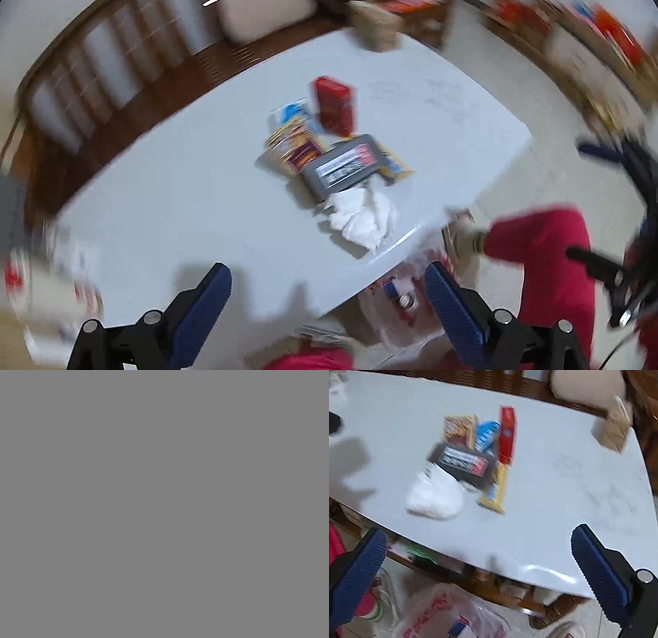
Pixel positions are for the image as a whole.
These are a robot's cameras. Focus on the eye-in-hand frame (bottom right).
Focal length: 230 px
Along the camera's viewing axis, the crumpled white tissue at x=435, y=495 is 30.8 centimetres out.
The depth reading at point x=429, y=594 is 53.3 centimetres.
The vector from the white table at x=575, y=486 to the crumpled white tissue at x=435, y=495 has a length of 23.2 centimetres.
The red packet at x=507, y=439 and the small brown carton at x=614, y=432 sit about 24.8 centimetres from each other.
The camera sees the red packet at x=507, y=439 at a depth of 36.4 centimetres.
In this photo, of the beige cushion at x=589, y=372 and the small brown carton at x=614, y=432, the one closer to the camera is the small brown carton.
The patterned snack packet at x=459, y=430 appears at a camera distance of 37.7 centimetres.
